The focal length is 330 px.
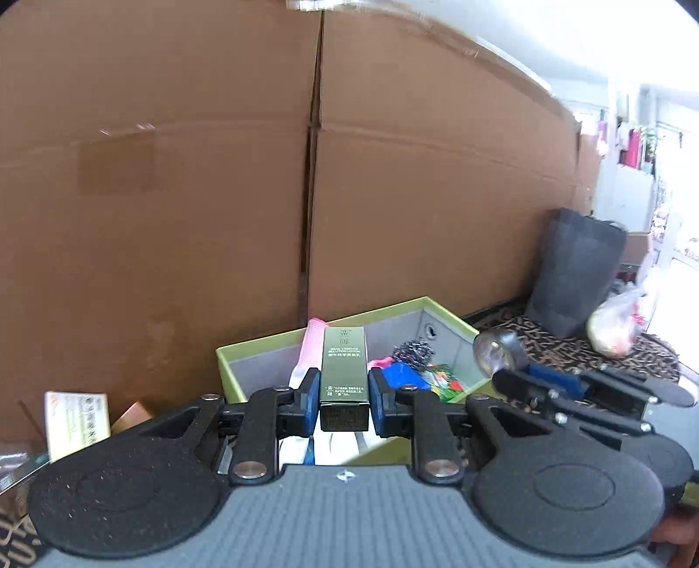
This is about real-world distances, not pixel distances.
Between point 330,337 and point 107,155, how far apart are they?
0.219m

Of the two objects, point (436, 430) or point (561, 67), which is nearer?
point (436, 430)

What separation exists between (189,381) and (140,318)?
0.293 ft

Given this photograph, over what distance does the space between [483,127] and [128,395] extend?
1.780 feet

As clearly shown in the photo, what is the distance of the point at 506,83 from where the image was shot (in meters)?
0.369

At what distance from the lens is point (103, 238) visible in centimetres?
20.6

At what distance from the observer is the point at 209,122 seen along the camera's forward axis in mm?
220

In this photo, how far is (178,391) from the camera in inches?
11.75

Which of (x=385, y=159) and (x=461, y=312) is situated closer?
(x=385, y=159)

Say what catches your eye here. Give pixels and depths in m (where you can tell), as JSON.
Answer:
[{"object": "dark grey bag", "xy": [572, 275], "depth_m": 0.494}, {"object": "plastic bag", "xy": [616, 323], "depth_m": 0.441}, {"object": "lime-green box", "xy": [262, 343], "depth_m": 0.302}, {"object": "tall cardboard wall", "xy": [174, 196], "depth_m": 0.230}, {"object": "slim olive-green carton", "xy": [342, 365], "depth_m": 0.127}, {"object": "tape roll", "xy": [498, 351]}]

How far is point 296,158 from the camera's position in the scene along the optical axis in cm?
27.8

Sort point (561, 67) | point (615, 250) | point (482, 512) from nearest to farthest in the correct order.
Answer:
point (482, 512), point (615, 250), point (561, 67)

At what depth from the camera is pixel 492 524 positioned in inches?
1.62

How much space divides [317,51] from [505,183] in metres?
0.357

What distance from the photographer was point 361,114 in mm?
284

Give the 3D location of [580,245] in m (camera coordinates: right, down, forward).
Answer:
(0.434, -0.092, 0.476)

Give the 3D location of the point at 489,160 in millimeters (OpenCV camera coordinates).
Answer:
(212, -197, 410)

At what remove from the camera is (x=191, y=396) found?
12.17 inches
